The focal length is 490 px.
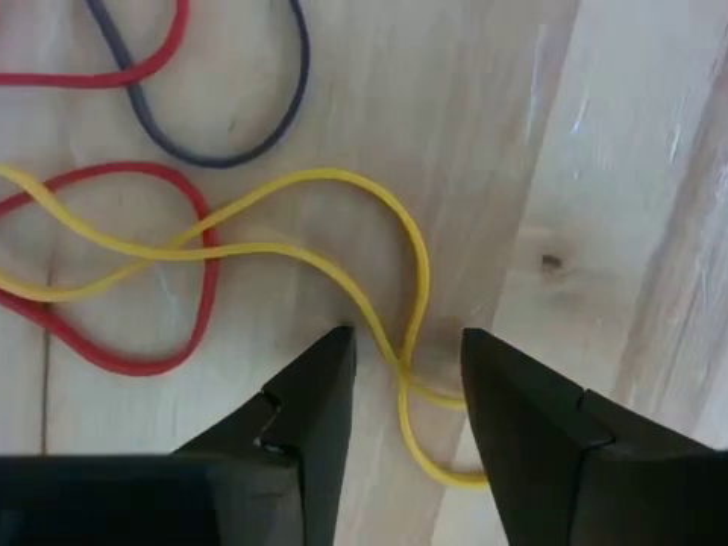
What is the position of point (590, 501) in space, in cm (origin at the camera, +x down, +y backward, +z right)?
(2.9, -6.1, 2.8)

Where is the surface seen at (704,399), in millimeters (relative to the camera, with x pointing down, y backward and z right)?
(29, -112, 79)

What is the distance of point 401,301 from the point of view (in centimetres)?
10.1

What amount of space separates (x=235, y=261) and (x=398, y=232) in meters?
0.032

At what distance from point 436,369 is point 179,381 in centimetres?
5.4

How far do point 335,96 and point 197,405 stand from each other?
6.9 cm

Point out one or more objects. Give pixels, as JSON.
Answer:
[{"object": "yellow rubber band", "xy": [342, 273]}]

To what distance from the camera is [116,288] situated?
97 mm

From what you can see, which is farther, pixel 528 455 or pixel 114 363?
pixel 114 363

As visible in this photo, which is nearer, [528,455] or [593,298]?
[528,455]

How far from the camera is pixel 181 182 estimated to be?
9.1 centimetres

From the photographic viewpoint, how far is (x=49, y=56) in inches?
3.31

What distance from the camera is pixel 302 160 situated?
9.1cm

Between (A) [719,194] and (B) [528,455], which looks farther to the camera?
(A) [719,194]

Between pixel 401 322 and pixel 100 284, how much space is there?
0.059 m

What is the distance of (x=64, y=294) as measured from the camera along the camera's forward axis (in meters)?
0.095

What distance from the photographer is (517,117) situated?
0.091 m

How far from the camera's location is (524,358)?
3.63 inches
